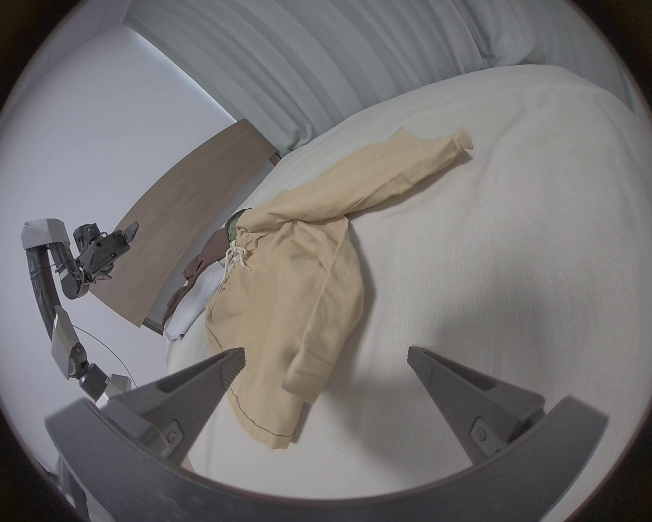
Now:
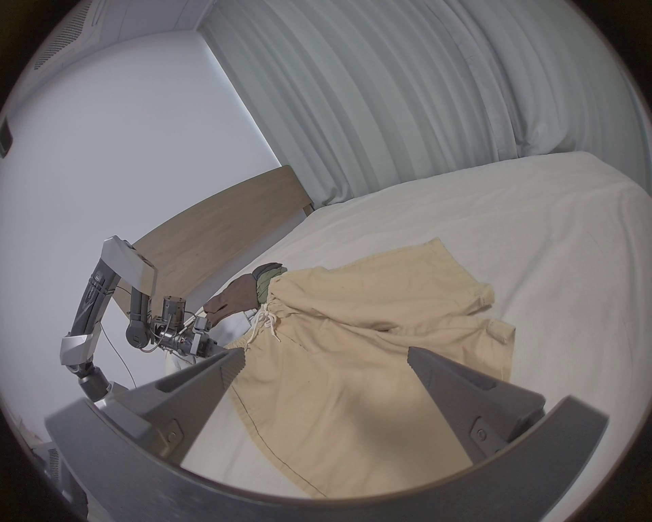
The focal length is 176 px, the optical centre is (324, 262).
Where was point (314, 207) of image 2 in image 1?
[280, 155]
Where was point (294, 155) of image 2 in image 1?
[249, 107]
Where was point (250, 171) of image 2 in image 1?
[205, 134]
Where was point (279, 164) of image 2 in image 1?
[234, 120]
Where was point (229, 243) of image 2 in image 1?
[199, 211]
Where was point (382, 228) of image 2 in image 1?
[347, 143]
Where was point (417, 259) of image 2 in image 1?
[382, 149]
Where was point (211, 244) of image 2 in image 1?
[181, 216]
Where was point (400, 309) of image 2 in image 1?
[362, 177]
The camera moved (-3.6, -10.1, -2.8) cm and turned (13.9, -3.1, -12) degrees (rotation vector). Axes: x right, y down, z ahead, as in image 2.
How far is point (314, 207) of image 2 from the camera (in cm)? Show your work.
Same point in image 1: (280, 155)
Lens distortion: too large to triangulate
Depth ≈ 146.8 cm
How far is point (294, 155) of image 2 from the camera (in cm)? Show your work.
Same point in image 1: (249, 107)
Lens distortion: too large to triangulate
Depth ≈ 124.7 cm
